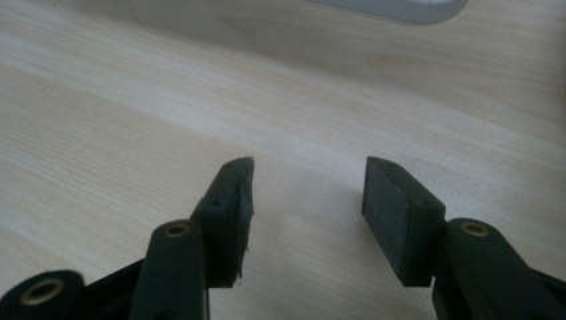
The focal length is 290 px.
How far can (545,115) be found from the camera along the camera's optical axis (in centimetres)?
12.2

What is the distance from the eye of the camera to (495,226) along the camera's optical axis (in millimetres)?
111

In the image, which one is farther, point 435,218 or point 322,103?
point 322,103

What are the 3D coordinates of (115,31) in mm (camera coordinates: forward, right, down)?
(179, -104, -80)

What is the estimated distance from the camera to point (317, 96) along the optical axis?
142mm

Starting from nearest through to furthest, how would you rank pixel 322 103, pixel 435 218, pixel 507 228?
pixel 435 218, pixel 507 228, pixel 322 103

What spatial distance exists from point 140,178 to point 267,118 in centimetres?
6.9

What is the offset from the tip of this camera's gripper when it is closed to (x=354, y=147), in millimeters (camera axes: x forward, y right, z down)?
(18, 23, -12)

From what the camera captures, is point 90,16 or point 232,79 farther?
point 90,16

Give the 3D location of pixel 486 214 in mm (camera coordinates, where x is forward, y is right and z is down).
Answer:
(113, 80, 21)

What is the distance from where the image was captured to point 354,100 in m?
0.138

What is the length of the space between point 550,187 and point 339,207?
0.268 ft

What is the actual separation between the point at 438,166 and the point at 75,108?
0.191m

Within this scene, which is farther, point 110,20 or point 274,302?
point 110,20

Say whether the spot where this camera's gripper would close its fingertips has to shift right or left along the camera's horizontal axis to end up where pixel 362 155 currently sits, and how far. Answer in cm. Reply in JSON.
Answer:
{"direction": "right", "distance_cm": 2.7}

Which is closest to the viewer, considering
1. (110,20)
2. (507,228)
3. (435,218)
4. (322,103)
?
(435,218)

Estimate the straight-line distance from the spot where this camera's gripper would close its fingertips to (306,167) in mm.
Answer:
19

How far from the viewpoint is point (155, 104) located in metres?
0.155

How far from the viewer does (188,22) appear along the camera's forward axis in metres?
0.171

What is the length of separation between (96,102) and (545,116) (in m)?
0.220

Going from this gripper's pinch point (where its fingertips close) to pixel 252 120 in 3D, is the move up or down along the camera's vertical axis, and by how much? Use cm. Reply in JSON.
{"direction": "up", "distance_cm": 2.6}

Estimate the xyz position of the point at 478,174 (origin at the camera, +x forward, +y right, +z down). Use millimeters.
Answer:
(118, 81, 6)

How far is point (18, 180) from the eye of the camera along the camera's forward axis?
0.153m

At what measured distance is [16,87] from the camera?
0.177 metres

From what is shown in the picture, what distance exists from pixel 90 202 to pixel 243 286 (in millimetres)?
88

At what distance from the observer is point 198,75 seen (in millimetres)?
157

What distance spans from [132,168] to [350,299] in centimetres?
11.7
